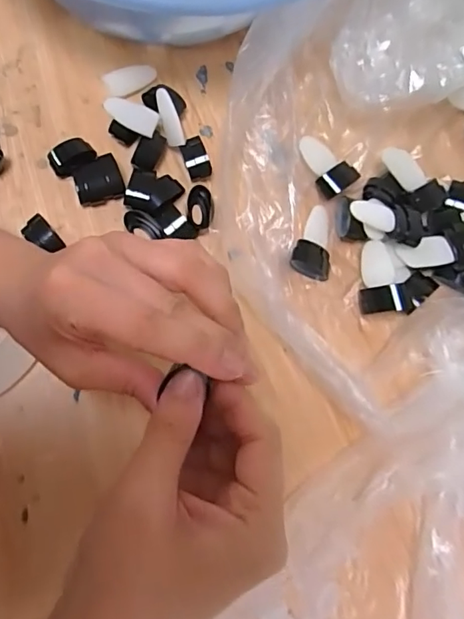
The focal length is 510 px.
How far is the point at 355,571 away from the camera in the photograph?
357mm

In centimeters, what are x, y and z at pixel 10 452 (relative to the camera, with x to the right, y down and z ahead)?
(-14.0, 8.3, 31.9)

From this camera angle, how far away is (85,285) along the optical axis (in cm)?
20.7

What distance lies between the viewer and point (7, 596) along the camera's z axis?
30.4 cm

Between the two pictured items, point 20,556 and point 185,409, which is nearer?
point 185,409

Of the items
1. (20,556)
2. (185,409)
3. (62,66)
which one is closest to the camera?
(185,409)

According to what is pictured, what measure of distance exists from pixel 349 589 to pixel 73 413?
0.625ft

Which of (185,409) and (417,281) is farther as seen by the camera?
(417,281)

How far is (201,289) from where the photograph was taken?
232mm

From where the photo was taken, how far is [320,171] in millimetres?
399

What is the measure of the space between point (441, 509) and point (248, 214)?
216mm

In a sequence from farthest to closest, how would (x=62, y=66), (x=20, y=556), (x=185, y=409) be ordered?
(x=62, y=66), (x=20, y=556), (x=185, y=409)

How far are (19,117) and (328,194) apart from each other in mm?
250

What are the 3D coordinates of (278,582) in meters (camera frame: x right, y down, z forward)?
(0.020, 0.150, 0.346)

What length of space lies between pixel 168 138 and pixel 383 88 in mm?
167

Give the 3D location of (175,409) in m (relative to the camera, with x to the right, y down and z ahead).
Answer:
(-0.026, 0.036, 0.220)

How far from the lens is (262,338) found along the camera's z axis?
38.2cm

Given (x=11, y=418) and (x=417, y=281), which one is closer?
(x=11, y=418)

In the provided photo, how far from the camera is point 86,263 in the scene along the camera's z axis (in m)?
0.212

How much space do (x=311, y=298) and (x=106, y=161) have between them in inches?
7.07

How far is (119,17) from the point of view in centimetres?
34.0

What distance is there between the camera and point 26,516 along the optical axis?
1.035 ft

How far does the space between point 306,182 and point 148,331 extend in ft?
0.771
